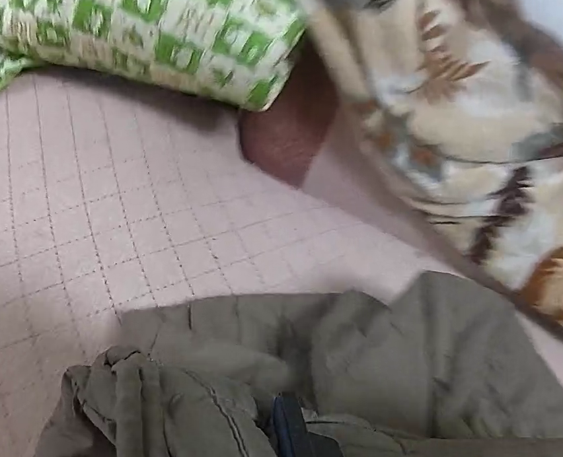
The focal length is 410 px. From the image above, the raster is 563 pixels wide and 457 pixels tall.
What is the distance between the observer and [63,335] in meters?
0.258

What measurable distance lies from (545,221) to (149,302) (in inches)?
18.97

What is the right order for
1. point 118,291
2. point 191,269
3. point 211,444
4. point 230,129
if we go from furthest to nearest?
1. point 230,129
2. point 191,269
3. point 118,291
4. point 211,444

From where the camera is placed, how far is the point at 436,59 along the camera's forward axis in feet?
1.327

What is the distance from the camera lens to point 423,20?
15.63 inches

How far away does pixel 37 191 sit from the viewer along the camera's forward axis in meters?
0.325

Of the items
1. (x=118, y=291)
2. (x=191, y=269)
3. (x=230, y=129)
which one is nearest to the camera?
(x=118, y=291)

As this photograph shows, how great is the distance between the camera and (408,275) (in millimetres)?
475

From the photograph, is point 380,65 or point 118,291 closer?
point 118,291

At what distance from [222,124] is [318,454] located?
1.509 feet

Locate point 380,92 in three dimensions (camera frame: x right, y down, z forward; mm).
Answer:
(100, -138, 386)

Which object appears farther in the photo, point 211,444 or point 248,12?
point 248,12

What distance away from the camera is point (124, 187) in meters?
0.367

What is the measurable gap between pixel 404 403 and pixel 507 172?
1.125 feet

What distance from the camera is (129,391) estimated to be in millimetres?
91

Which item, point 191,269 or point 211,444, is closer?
point 211,444

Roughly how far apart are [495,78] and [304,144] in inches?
10.30

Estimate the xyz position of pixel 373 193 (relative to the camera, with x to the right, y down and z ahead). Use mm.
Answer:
(112, -44, 488)

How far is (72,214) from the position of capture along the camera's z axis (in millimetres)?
326

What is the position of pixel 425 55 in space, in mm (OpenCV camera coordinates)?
(156, -191, 392)

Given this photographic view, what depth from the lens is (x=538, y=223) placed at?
1.493 feet

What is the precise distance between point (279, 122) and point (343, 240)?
0.156 m

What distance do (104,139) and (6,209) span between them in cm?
12.9
